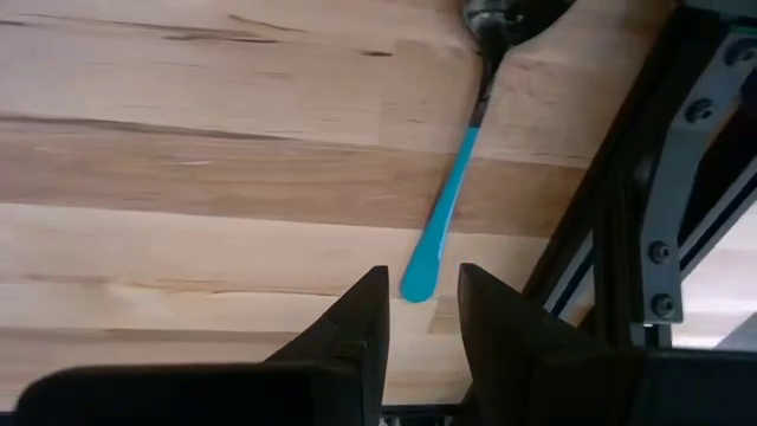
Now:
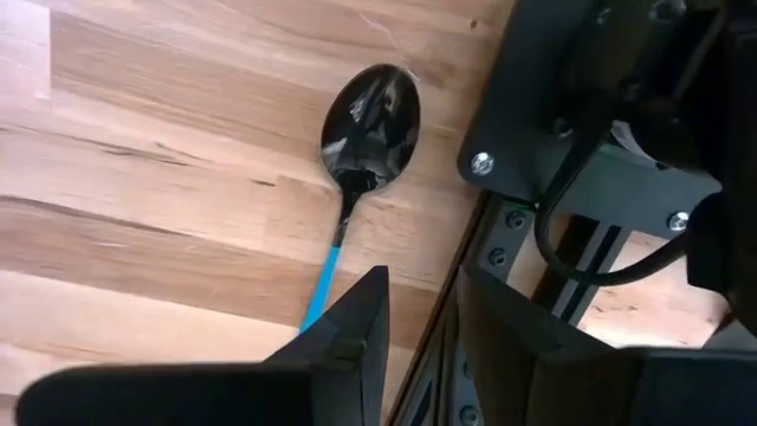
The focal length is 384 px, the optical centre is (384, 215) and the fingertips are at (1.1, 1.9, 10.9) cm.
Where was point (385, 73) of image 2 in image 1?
out of view
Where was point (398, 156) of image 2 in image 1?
out of view
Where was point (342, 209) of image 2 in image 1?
[481, 78]
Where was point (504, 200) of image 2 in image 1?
[733, 25]
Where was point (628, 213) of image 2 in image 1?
out of view
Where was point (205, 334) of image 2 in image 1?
[317, 250]
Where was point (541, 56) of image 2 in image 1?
out of view
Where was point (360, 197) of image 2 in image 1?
[504, 56]
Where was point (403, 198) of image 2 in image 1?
[558, 49]
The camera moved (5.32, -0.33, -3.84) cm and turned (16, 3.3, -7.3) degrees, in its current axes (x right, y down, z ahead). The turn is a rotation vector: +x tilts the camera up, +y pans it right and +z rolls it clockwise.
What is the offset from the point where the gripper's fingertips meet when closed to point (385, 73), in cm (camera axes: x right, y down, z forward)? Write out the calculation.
Same point in image 1: out of view, so can't triangulate
Estimated depth ≈ 15.5 cm
Right of the camera = (x - centre x) × depth / focal length = (385 - 384) × 15.5 / 384 = 0.0 cm
Down from the camera = (y - centre y) × depth / focal length = (73 - 215) × 15.5 / 384 = -5.7 cm
From the fingertips = (right, down, depth) - fingertips = (0.0, -5.7, 15.5) - (1.1, 1.9, 10.9) = (-1.1, -7.6, 4.6) cm
If I closed now, would that point be between the fingertips? no
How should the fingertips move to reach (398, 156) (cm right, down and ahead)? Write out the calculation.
Same point in image 1: out of view, so can't triangulate
Estimated depth ≈ 17.6 cm
Right of the camera = (x - centre x) × depth / focal length = (398 - 384) × 17.6 / 384 = 0.6 cm
Down from the camera = (y - centre y) × depth / focal length = (156 - 215) × 17.6 / 384 = -2.7 cm
From the fingertips = (right, down, depth) - fingertips = (0.6, -2.7, 17.6) - (1.1, 1.9, 10.9) = (-0.5, -4.6, 6.7) cm
If I closed now, would that point be between the fingertips? no
